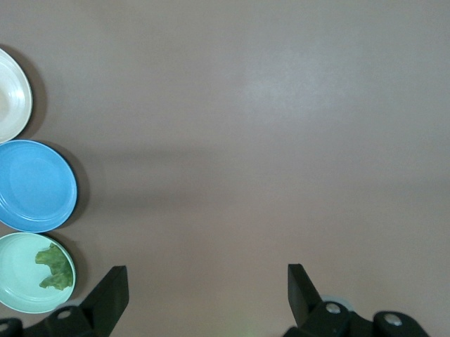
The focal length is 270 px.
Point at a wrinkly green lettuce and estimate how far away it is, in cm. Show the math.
Pixel: (61, 279)
Edges: (50, 245), (57, 288)
Size in the image = sqrt((57 - 50)**2 + (288 - 245)**2) = 44 px
Physical size ~ 9.7 cm
Depth = focal length * physical size / size in the image = 270 * 9.7 / 44 = 59.5 cm
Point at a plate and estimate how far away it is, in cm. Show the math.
Pixel: (38, 184)
Edges: (38, 142), (38, 232)
Size in the image = 232 - 142 = 90 px
Physical size ~ 19.2 cm
Depth = focal length * physical size / size in the image = 270 * 19.2 / 90 = 57.6 cm
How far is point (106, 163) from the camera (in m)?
0.57
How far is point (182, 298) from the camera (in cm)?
63.5
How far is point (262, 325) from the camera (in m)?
0.65
